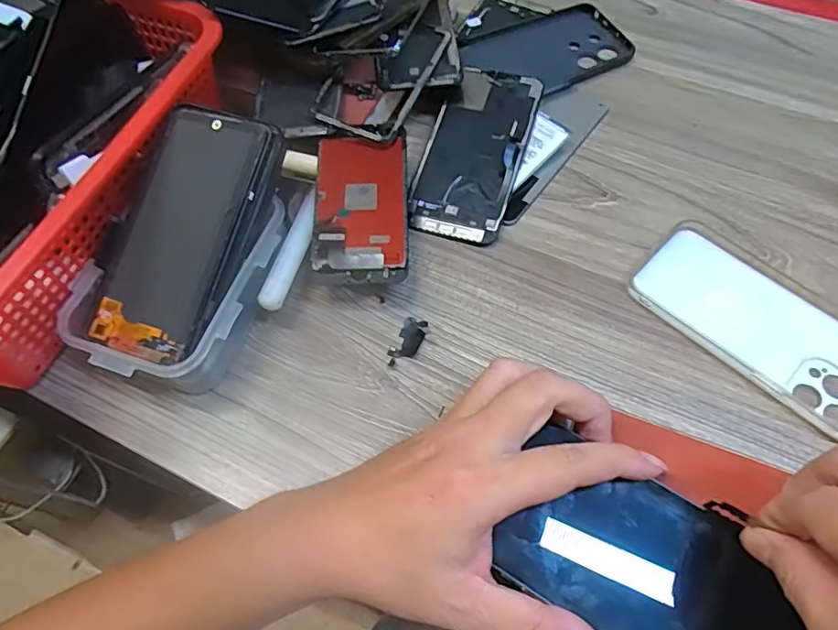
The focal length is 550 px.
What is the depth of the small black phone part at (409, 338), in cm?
36.3
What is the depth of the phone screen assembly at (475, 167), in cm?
42.3
